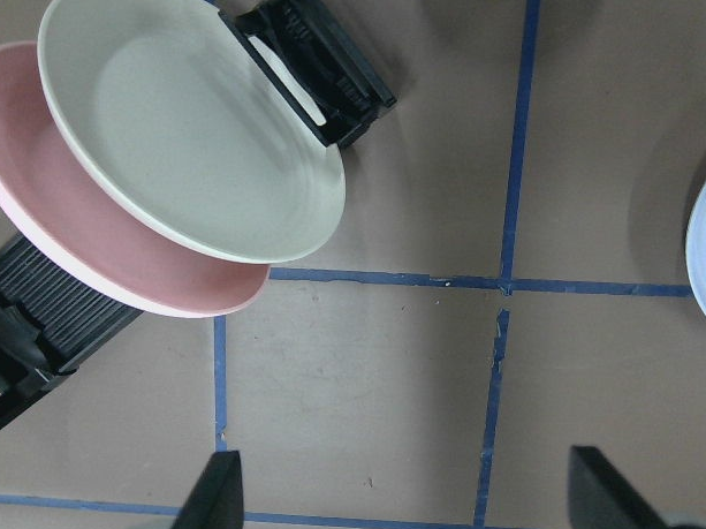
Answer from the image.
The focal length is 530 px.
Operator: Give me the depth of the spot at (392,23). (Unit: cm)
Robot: That's 40.0 cm.
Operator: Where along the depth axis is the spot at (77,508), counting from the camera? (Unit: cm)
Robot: About 50.8 cm from the camera.
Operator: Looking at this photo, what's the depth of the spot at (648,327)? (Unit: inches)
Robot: The depth is 17.4 in.
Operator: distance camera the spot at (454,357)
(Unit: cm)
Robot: About 45.7 cm.
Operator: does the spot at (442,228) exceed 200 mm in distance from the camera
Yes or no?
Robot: yes
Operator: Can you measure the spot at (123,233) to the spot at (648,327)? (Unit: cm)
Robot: Around 40.8 cm.
